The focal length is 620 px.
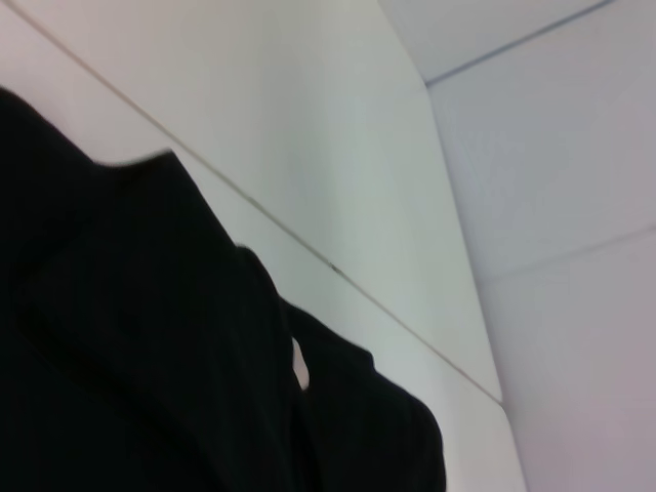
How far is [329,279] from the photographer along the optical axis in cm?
45.9

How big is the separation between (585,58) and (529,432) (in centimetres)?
56.7

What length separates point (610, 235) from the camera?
2.788 ft

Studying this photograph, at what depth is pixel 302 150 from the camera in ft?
1.619

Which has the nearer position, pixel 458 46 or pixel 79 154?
pixel 79 154

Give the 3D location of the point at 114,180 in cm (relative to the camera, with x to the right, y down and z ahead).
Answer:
(-9.0, -3.0, 27.3)

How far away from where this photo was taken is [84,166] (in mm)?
262

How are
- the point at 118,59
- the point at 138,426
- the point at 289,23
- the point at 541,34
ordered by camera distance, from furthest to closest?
the point at 541,34
the point at 289,23
the point at 118,59
the point at 138,426

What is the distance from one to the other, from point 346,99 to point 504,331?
16.74 inches

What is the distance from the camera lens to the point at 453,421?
612 mm

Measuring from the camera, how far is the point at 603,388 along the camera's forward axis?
0.783 metres

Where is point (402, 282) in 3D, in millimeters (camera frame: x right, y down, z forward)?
(80, 32, 615)

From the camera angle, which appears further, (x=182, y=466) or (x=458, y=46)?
(x=458, y=46)

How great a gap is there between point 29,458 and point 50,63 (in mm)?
165

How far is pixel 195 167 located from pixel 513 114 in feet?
2.527

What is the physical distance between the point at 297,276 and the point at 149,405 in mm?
182

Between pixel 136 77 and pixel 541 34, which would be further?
pixel 541 34

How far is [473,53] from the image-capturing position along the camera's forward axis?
41.18 inches

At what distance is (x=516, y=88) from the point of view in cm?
101.1

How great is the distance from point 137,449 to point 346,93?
1.606 ft

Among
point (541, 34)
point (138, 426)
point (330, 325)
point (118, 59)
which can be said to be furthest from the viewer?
point (541, 34)

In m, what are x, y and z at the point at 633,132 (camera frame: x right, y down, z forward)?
(0.439, -0.164, 0.885)

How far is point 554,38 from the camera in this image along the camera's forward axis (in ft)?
3.305
